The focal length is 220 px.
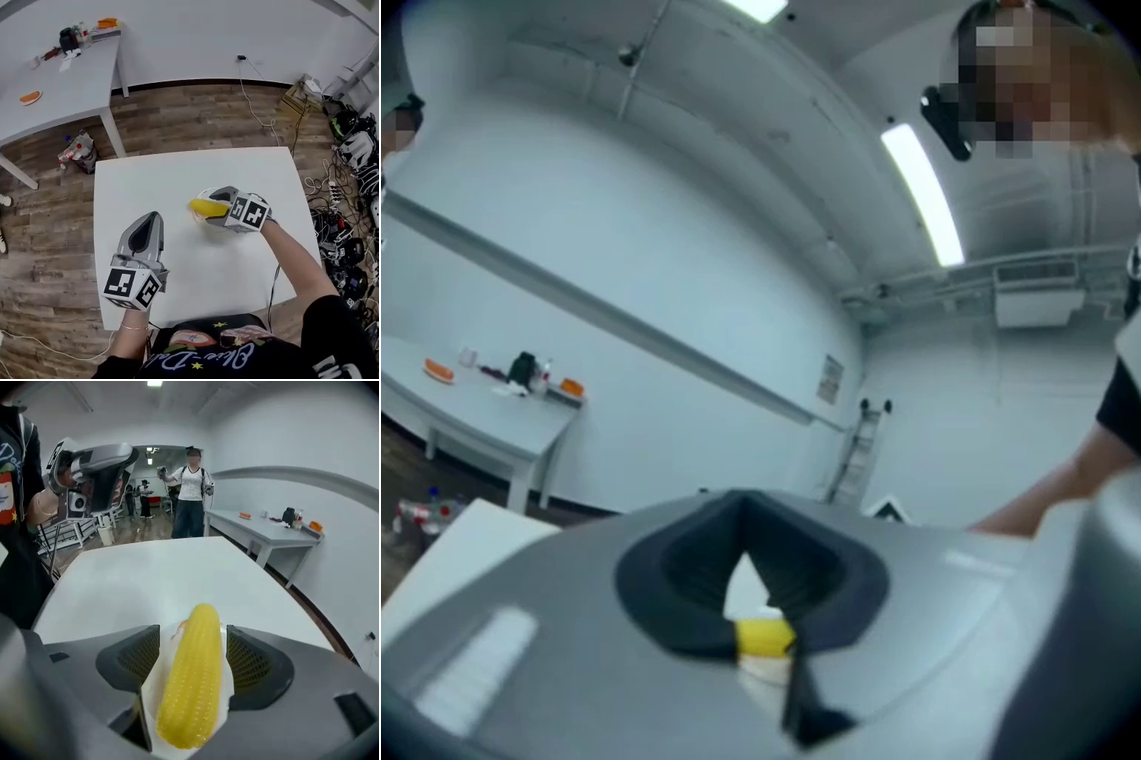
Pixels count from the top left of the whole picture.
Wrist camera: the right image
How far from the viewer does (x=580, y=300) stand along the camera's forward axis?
118.9 centimetres

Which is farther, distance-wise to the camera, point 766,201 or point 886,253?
point 886,253

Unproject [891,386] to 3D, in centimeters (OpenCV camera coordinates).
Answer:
(174.9, 8.9, 277.9)

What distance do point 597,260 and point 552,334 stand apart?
576 millimetres

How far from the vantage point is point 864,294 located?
2.61 meters

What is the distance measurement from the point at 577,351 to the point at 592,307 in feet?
1.02

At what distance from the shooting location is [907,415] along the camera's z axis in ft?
8.25

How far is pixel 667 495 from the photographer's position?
63.18 inches

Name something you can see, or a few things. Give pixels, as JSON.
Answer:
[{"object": "corn cob", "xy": [767, 637]}]

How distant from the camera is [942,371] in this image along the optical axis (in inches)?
92.93

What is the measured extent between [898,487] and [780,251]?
2912mm

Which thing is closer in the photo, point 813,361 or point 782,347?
point 782,347

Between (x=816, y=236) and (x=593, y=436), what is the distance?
2669 mm

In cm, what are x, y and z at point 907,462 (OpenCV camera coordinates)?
(170.5, 95.0, 229.2)

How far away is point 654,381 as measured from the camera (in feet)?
5.05

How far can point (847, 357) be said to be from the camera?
2.93 metres

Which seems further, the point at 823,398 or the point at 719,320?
the point at 823,398

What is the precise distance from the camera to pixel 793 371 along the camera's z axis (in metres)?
2.30
